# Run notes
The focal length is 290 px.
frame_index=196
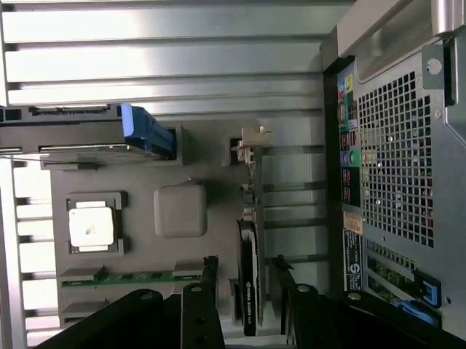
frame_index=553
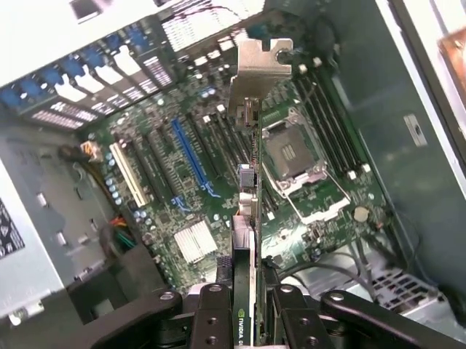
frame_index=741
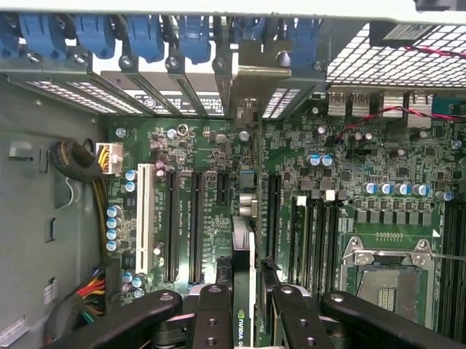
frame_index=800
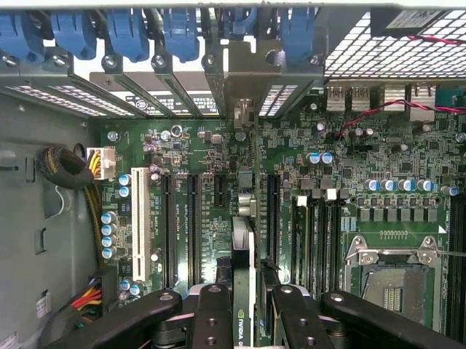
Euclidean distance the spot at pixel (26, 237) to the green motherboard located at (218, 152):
13 centimetres
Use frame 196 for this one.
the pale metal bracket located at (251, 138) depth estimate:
18 centimetres
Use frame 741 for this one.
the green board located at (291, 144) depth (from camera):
23 centimetres
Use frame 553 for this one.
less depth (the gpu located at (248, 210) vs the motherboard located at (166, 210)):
the gpu
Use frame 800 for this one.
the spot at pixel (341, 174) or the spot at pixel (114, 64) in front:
the spot at pixel (114, 64)
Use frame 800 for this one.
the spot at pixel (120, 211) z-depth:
22 centimetres
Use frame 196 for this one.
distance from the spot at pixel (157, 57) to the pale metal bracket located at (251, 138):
18 centimetres
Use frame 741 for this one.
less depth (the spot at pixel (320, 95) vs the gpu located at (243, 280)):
the gpu located at (243, 280)
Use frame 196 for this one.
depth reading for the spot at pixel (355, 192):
27 centimetres
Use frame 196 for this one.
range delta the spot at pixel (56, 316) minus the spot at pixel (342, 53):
6 centimetres
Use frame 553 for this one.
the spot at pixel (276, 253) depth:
38 centimetres
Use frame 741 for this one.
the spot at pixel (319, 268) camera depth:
23 centimetres
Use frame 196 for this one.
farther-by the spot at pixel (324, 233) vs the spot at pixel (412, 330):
23 centimetres
